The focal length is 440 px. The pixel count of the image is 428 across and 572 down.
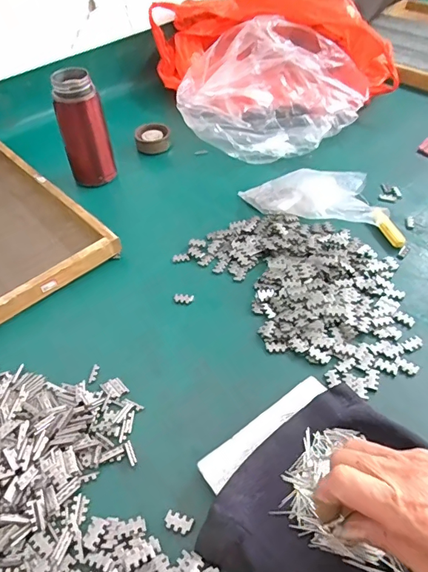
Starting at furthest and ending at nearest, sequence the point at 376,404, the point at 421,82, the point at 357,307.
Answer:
the point at 421,82 > the point at 357,307 > the point at 376,404

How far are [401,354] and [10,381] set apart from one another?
0.39 meters

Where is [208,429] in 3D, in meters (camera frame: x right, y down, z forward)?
(-0.005, 0.131, 0.407)

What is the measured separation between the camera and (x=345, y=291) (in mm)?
498

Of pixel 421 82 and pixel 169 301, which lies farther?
pixel 421 82

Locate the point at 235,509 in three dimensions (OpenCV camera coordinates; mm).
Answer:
(16, 169, 334)

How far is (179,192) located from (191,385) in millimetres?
343

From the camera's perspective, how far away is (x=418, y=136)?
71.0cm

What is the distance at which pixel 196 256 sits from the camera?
553 millimetres

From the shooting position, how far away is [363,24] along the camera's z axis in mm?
780

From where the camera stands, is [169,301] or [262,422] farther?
[169,301]

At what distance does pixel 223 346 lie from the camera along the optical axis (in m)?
0.46

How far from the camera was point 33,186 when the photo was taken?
0.66 metres

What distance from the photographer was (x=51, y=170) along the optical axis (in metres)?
0.73

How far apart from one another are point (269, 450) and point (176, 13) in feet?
2.59

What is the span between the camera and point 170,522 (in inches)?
13.66

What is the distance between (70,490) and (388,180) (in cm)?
57.7

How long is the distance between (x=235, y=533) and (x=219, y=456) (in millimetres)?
61

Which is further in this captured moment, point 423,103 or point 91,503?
point 423,103

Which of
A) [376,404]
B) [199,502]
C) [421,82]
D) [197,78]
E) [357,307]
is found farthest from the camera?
[421,82]

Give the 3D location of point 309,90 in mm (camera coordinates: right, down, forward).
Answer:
(162, -331, 748)

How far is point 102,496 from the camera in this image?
365 mm

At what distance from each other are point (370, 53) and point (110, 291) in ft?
2.11
